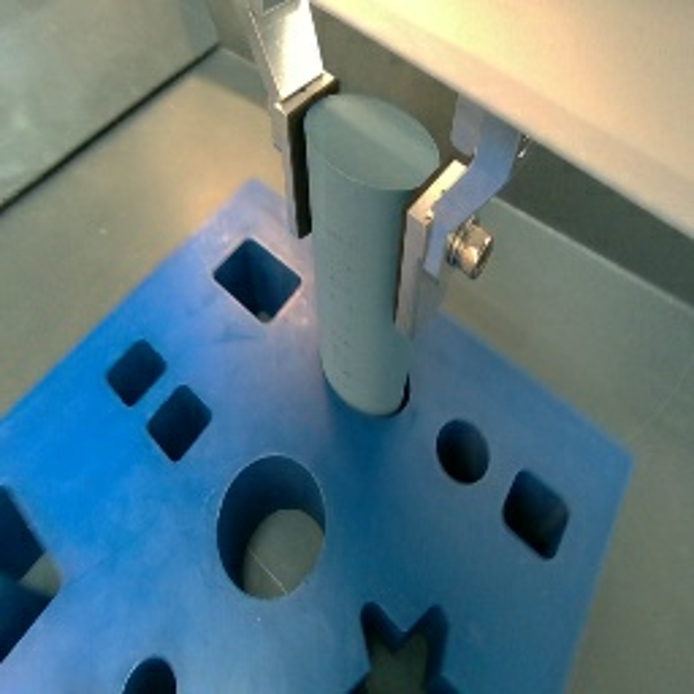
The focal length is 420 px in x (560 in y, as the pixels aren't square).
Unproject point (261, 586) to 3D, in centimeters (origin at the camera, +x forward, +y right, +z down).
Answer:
(20.4, -3.8, 8.7)

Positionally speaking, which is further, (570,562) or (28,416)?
(28,416)

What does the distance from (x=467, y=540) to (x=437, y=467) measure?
0.025 m

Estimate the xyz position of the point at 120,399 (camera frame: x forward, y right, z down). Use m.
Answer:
(0.212, -0.110, 0.020)

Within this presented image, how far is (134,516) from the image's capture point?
0.562ft

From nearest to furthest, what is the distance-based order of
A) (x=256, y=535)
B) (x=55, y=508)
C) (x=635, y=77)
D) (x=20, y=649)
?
(x=635, y=77)
(x=20, y=649)
(x=55, y=508)
(x=256, y=535)

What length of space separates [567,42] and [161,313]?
7.85 inches

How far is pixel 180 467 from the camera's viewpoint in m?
0.180

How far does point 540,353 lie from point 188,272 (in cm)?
21.3

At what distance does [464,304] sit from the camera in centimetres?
28.1

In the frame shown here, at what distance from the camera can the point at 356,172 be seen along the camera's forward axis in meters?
0.118

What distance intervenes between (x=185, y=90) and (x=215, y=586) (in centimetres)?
36.2

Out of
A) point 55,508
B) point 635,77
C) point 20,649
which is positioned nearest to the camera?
point 635,77

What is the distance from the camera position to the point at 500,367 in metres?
0.200

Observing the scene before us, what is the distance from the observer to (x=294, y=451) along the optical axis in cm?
18.3

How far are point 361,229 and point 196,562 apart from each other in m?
0.115

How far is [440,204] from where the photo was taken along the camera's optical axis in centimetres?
11.0

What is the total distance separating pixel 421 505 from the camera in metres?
0.172

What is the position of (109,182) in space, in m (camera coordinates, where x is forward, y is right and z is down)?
(0.343, -0.188, -0.101)

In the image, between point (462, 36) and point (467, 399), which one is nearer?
point (462, 36)

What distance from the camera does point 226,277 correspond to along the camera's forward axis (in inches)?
9.47

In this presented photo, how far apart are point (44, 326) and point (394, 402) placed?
0.241m

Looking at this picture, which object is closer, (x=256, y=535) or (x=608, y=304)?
(x=256, y=535)
